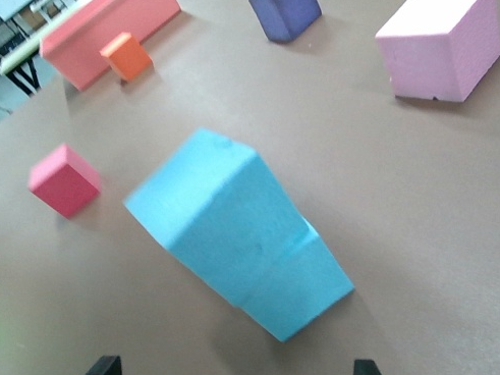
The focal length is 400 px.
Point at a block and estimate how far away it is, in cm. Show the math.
Pixel: (440, 43)
Edges: (382, 53), (499, 37)
Apparent size = √((499 − 382)² + (53 − 37)²) = 118 px
Actual size ≈ 8.8 cm
Distance from the camera = focal length × actual size / apparent size = 400 × 8.8 / 118 = 29.8 cm
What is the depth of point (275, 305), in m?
0.231
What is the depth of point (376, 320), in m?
0.234
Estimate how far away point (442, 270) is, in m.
0.233
